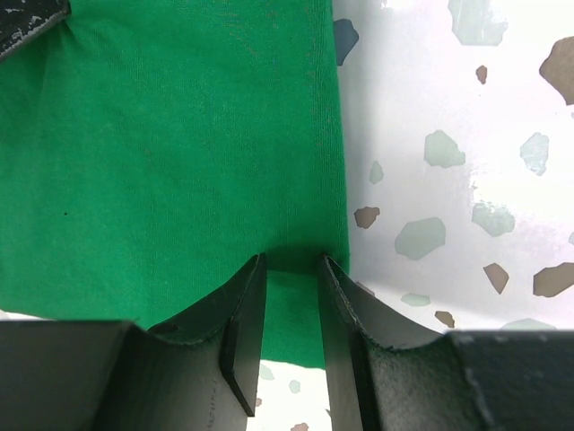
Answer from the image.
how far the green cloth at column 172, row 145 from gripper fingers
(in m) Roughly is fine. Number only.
0.07
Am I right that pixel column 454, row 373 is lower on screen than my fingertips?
yes
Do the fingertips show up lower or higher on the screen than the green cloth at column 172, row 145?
lower
